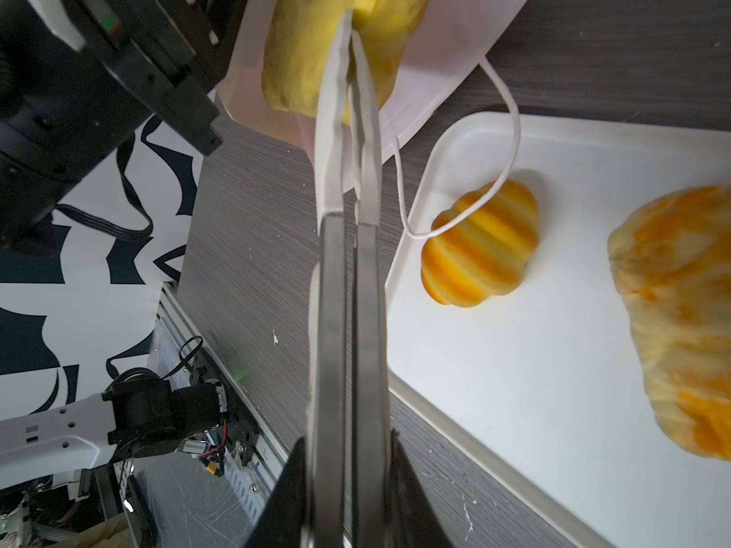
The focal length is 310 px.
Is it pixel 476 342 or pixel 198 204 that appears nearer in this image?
pixel 476 342

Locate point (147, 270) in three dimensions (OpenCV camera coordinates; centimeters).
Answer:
(-44.9, -0.7, 60.6)

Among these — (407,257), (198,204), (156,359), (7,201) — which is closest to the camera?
(7,201)

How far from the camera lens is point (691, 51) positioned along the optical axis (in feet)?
0.589

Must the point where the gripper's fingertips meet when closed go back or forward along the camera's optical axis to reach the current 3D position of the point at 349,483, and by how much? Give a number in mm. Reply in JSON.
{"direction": "forward", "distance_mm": 82}

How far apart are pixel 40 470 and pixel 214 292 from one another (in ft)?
0.902

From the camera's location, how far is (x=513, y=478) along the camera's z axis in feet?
0.708

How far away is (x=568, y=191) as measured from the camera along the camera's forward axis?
0.207m

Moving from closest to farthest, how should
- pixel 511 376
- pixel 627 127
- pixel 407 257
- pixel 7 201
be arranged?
pixel 7 201
pixel 627 127
pixel 511 376
pixel 407 257

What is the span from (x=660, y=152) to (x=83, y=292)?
2.561ft

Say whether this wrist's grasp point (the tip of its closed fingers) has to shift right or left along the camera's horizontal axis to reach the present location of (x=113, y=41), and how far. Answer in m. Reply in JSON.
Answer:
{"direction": "left", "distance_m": 0.085}

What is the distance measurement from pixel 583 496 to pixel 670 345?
11.1cm

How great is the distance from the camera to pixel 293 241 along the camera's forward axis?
1.243 feet

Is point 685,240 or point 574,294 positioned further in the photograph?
point 574,294

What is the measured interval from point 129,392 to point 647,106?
20.65 inches

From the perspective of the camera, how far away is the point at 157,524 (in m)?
0.598

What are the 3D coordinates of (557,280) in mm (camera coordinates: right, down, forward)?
(126, 4, 209)

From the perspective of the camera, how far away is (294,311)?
0.373 metres

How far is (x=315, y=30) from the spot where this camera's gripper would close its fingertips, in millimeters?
155

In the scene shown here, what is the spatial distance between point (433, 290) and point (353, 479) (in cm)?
16.7

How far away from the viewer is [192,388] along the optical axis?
0.426 meters

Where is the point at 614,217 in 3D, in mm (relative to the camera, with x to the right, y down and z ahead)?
(149, -32, 193)

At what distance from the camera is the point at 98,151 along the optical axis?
0.142 metres

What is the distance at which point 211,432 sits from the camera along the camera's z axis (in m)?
0.427

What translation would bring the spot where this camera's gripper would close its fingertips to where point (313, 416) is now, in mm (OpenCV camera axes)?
(-7, -18, -19)

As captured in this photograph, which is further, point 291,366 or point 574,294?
point 291,366
